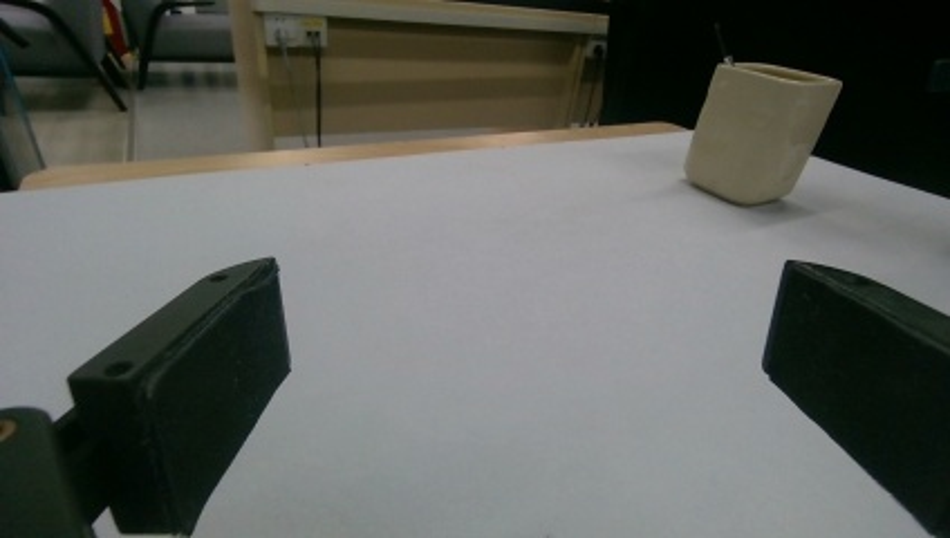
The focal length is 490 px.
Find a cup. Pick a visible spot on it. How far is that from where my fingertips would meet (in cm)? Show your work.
Where the fingertips would meet: pixel (518, 277), depth: about 11.2 cm
Cup: pixel (769, 101), depth: about 38.6 cm
Forward = object depth - fingertip depth = 38.6 - 11.2 = 27.4 cm
Right of the fingertips: about 22.5 cm
Down from the fingertips: about -13.6 cm
Straight-line distance = sqrt(forward^2 + right^2 + down^2) = sqrt(27.4^2 + 22.5^2 + (-13.6)^2) = 38.0 cm
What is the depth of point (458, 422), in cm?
19.6
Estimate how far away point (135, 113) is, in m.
2.563
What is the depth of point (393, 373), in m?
0.216
